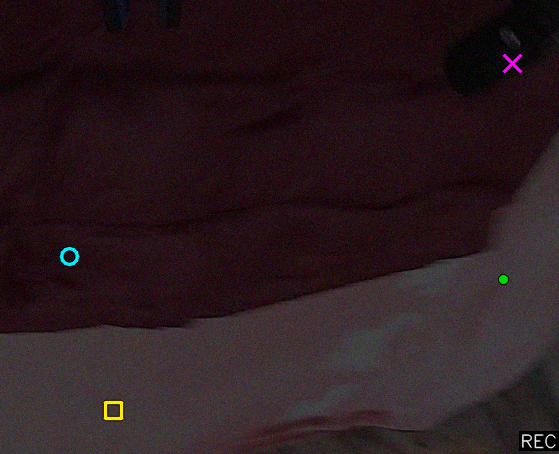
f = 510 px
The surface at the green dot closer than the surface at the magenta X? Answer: Nope
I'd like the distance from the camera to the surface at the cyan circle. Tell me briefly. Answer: The surface at the cyan circle sits about 182 millimeters away.
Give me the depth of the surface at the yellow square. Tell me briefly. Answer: The depth is 436 millimeters.
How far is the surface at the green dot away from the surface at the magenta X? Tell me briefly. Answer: 536 millimeters or so.
